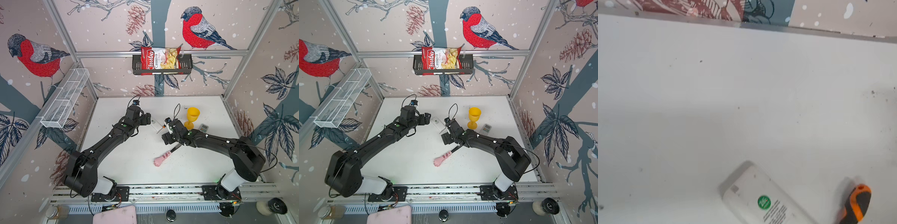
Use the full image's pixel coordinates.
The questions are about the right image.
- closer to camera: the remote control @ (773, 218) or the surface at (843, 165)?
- the remote control @ (773, 218)
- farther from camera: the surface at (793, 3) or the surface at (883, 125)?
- the surface at (793, 3)
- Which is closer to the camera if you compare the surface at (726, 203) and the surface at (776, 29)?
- the surface at (726, 203)
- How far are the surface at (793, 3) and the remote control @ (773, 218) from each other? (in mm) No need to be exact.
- 354 millimeters
